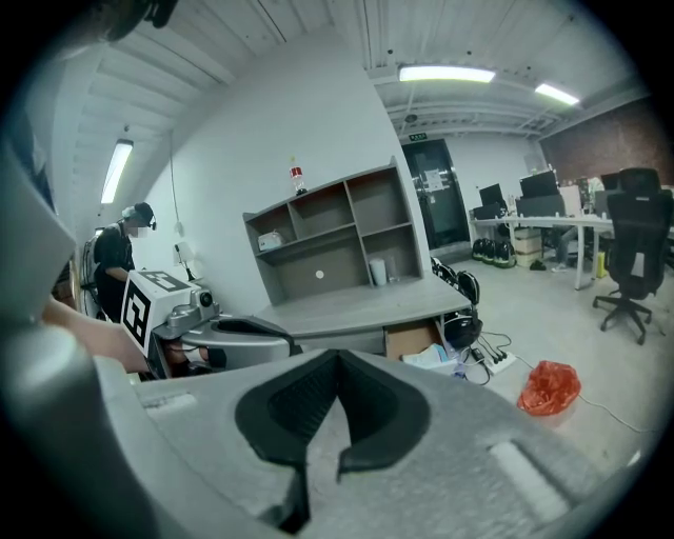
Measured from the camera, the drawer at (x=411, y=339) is 53.3 centimeters away.
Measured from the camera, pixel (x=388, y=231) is 83.4 centimeters away.
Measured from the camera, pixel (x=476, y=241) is 255.9 centimeters away.
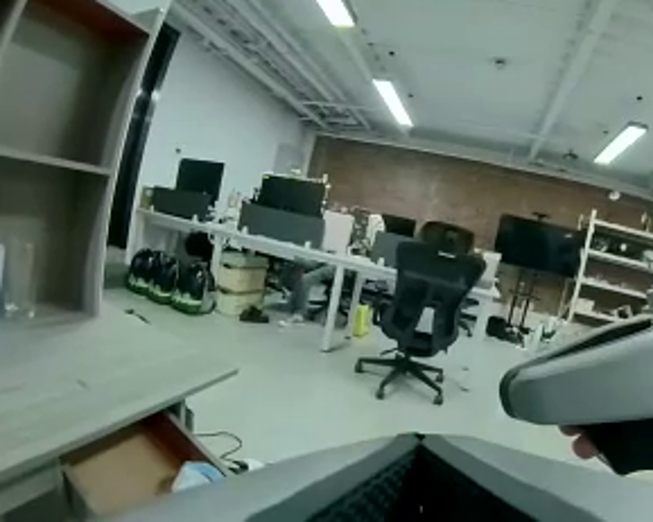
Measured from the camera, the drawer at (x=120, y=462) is 45.1 centimeters away.
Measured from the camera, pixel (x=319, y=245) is 274.7 centimeters away.
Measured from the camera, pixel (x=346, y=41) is 300.4 centimeters away.
